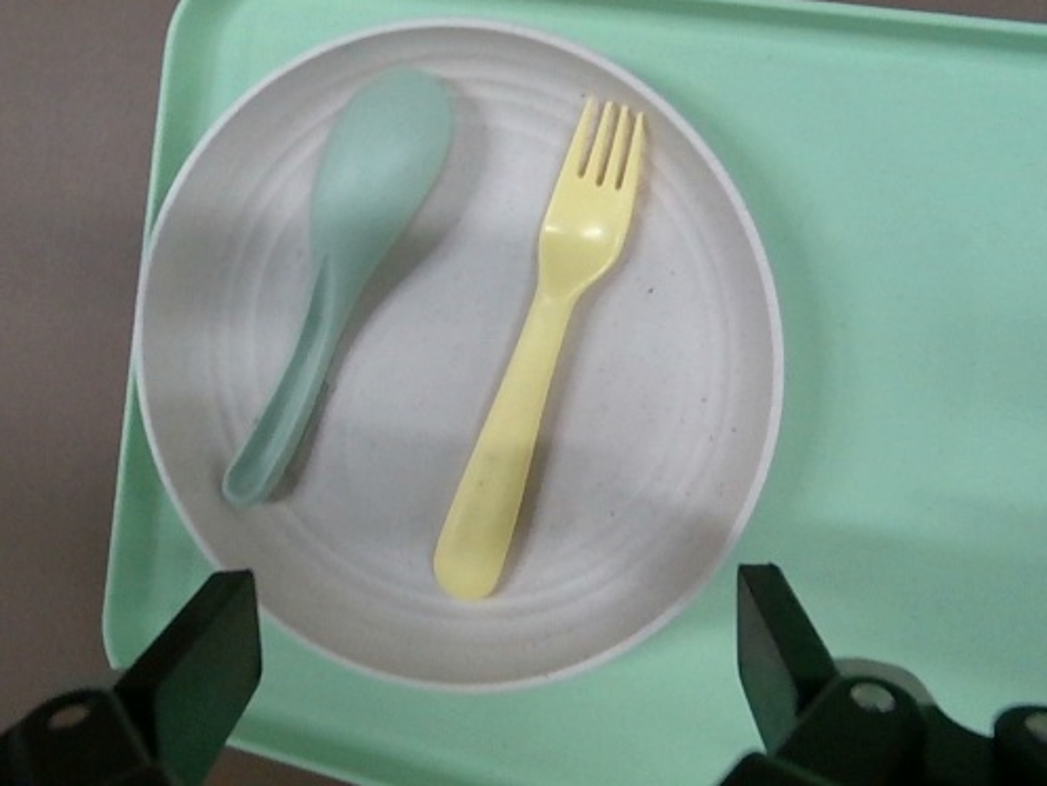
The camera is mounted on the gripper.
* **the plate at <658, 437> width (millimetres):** 195
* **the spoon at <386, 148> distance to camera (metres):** 0.234
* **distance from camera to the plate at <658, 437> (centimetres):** 24.7
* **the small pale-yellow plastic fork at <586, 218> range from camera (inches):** 9.4
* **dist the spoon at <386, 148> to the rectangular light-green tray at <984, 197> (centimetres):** 17.1
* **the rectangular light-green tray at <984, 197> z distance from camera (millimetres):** 231
